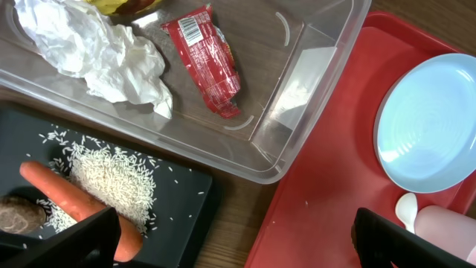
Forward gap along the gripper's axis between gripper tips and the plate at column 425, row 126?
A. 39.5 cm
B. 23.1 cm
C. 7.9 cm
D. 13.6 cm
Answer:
B
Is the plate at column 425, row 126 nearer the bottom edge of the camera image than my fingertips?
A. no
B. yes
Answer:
A
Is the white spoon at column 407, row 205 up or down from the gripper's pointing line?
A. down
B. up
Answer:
A
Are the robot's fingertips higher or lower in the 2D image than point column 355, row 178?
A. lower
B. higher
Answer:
A
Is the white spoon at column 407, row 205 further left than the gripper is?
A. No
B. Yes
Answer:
A
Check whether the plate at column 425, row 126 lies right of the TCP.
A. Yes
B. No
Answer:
A
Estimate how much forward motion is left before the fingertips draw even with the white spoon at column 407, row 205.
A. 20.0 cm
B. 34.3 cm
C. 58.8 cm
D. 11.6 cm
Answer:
A
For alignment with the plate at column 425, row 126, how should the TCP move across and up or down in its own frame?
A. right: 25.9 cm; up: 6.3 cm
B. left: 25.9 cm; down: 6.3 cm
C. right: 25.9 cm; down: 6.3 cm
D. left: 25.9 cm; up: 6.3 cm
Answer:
C
